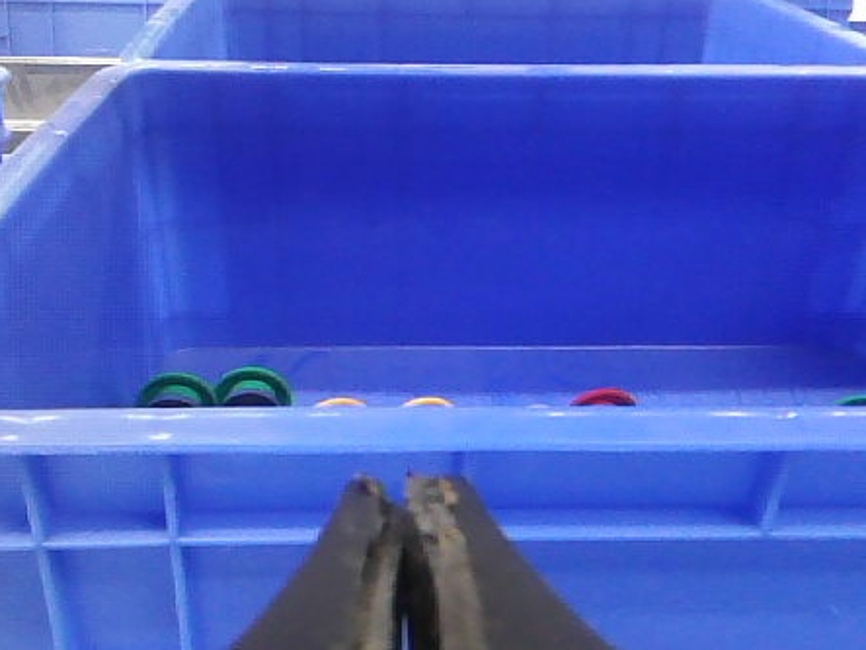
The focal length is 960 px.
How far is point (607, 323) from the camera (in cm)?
53.4
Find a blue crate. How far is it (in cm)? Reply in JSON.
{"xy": [287, 18], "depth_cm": 74.8}
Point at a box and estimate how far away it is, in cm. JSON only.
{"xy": [763, 246], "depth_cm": 51.7}
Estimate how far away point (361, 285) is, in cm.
51.5
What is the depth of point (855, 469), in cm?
20.7
